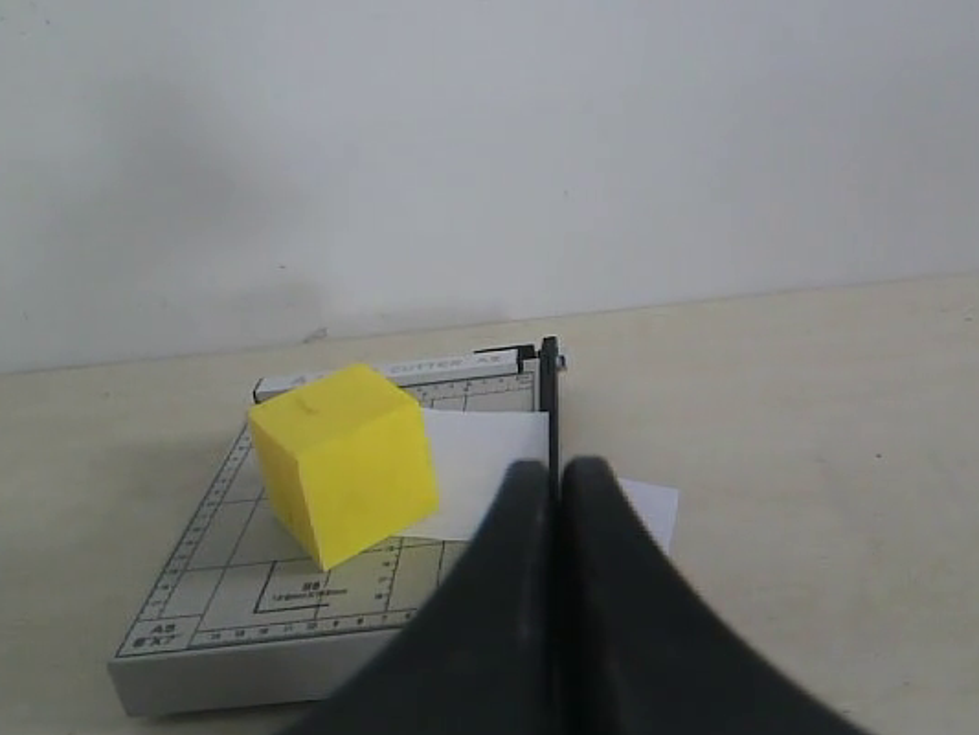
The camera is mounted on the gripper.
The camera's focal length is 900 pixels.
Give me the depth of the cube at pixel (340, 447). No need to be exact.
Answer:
Around 0.40m.
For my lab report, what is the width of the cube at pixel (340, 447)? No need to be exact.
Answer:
It's about 0.08m across.
